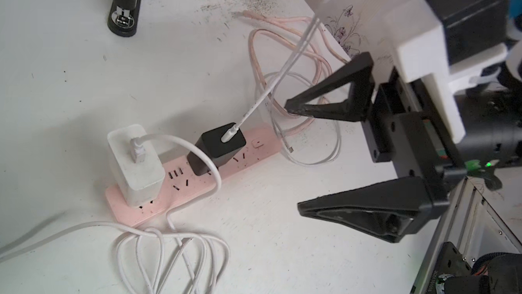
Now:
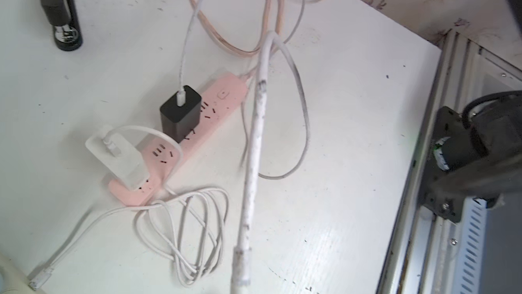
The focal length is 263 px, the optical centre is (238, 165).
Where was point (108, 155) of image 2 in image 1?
[126, 158]
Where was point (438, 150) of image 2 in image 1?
[440, 285]
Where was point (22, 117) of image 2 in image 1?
[40, 76]
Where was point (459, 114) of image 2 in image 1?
[463, 255]
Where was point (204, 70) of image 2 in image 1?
[243, 113]
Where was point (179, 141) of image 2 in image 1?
[201, 173]
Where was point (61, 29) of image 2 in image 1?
[121, 12]
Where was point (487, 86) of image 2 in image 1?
[485, 237]
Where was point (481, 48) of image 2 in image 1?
[484, 200]
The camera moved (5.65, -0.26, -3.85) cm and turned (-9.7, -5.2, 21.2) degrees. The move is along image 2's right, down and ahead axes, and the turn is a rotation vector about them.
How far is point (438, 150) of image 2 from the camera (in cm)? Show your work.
Same point in image 1: (440, 285)
Lens distortion: small, but non-square pixels can throw off triangulation
Depth by eye ~ 44.0 cm
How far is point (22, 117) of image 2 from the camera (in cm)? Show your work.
Same point in image 1: (40, 76)
Lens distortion: small, but non-square pixels can throw off triangulation
Depth by eye ~ 34.4 cm
